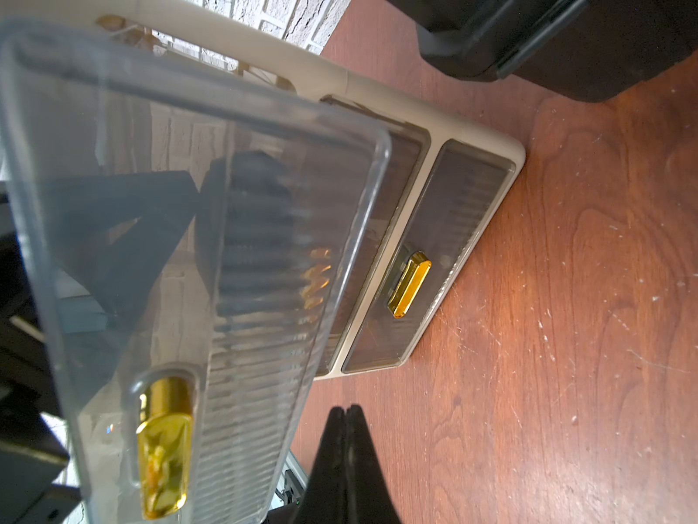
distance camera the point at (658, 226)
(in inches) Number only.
5.4
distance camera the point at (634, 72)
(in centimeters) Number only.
13.0
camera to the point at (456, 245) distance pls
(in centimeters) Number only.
20.8
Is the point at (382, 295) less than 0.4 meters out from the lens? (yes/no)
Yes
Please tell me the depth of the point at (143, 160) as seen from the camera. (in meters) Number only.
0.066
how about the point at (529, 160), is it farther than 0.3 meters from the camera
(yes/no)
No
